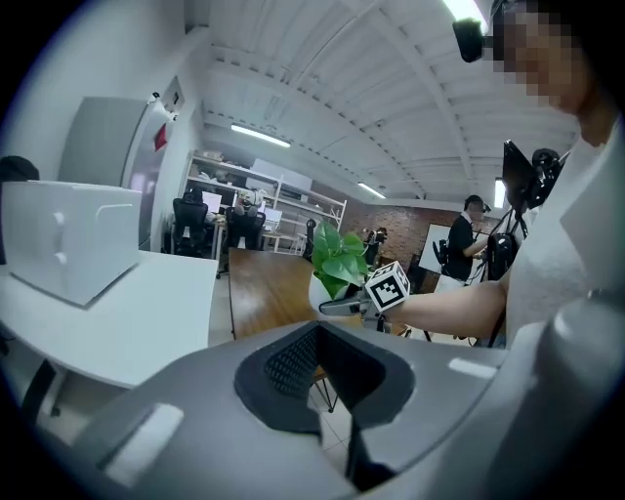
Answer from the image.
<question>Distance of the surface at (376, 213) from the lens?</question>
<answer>4.89 metres</answer>
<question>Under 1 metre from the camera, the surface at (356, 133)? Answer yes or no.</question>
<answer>no</answer>
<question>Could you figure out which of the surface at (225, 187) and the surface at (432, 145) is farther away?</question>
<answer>the surface at (225, 187)</answer>
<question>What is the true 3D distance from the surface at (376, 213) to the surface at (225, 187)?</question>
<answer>4.56 metres</answer>
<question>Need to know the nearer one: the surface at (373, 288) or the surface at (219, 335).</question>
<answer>the surface at (373, 288)</answer>
